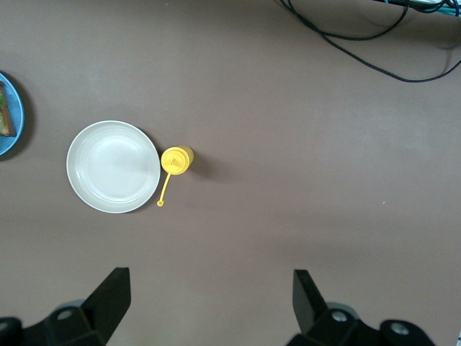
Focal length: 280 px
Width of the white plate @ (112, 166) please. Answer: 19.8 cm
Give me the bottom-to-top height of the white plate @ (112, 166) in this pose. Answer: 2.1 cm
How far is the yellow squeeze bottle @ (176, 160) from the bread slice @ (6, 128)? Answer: 40.3 cm
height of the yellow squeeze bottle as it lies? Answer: 15.2 cm
